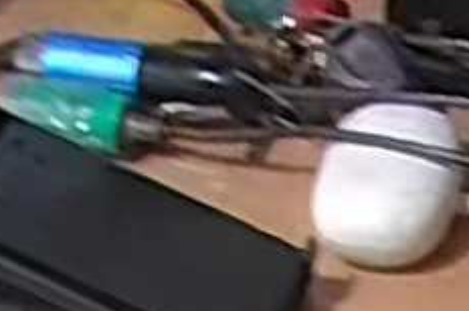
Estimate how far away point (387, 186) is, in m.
0.51
